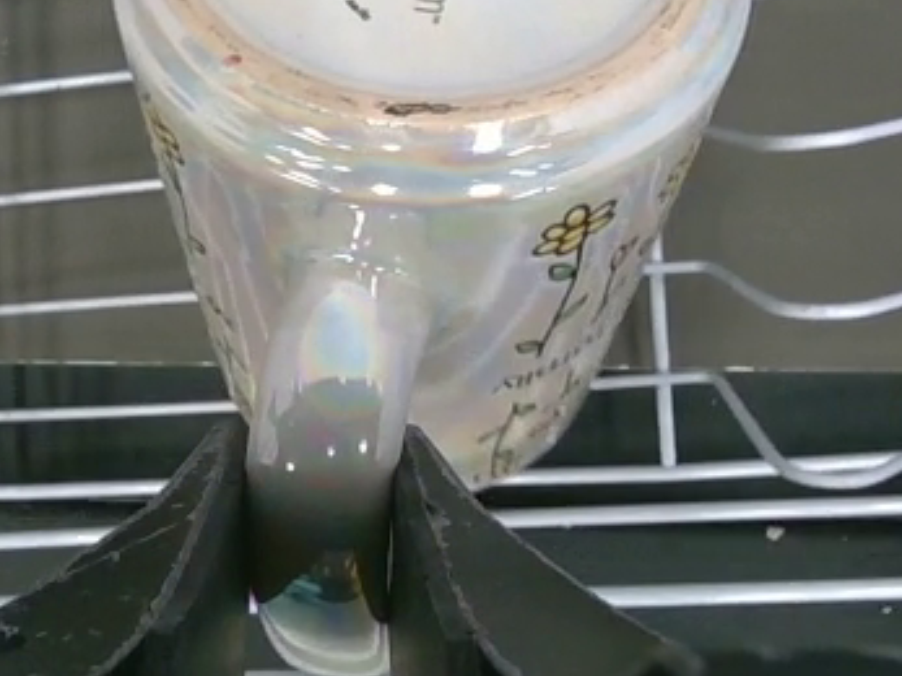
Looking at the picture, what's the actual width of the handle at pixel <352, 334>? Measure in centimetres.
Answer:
1.9 cm.
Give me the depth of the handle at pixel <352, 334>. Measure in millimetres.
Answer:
126 mm.
